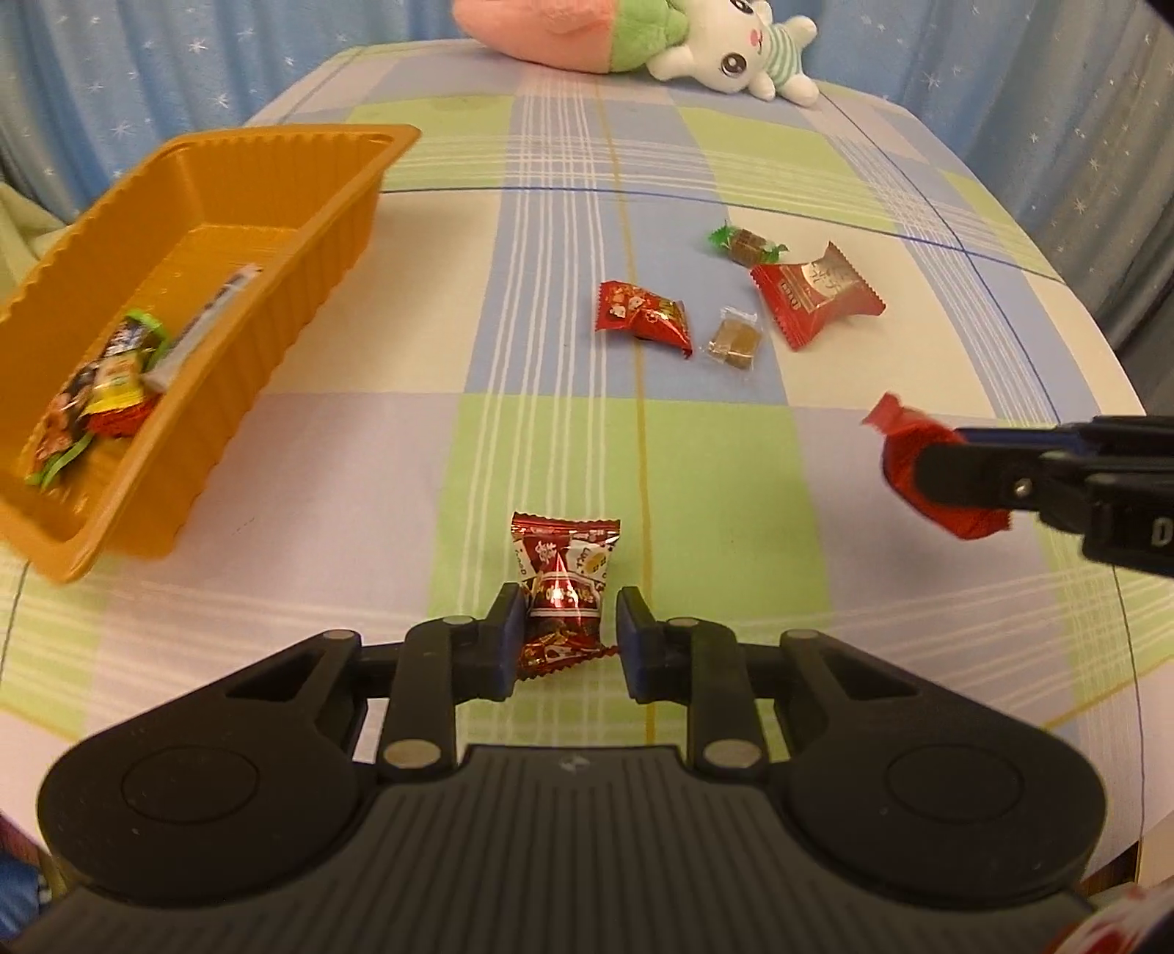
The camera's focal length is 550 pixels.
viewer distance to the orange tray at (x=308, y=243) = 19 centimeters.
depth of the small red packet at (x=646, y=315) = 24 centimeters.
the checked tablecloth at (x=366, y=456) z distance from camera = 21 centimeters.
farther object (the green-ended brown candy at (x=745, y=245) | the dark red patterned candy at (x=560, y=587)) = The green-ended brown candy.
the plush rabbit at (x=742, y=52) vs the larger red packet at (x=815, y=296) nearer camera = The larger red packet.
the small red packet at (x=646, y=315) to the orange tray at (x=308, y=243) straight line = 15 centimeters.
